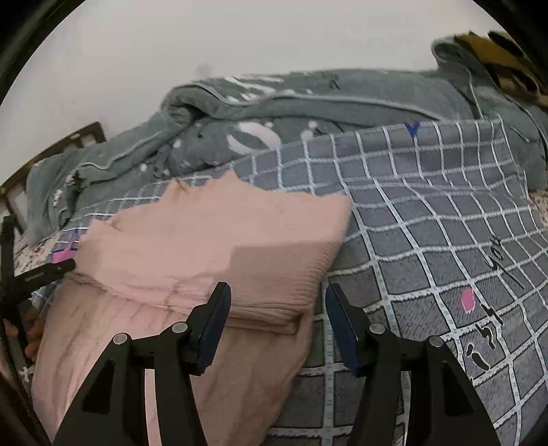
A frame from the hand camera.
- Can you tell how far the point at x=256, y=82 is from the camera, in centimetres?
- 41.5 cm
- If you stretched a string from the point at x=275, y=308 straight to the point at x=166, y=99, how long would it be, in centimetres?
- 48.1 cm
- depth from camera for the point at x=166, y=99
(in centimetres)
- 35.2 cm
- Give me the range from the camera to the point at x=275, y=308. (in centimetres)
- 12.7 cm
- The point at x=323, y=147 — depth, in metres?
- 0.292 m
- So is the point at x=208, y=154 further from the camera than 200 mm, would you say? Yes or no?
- yes
